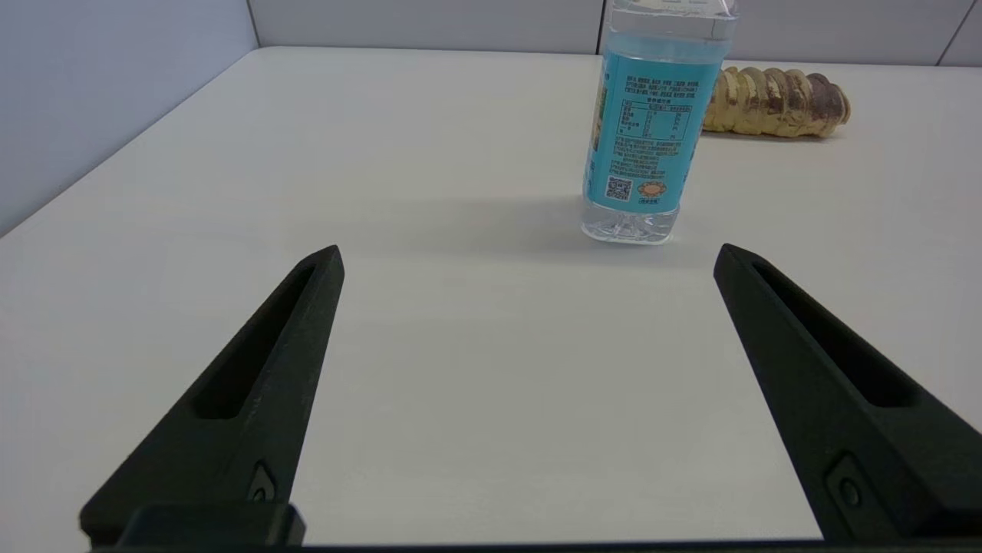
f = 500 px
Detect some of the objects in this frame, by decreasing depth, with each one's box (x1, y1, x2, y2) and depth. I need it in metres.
1. yellow brown ridged cylinder: [704, 67, 851, 137]; 0.401 m
2. clear plastic water bottle: [582, 0, 737, 244]; 0.229 m

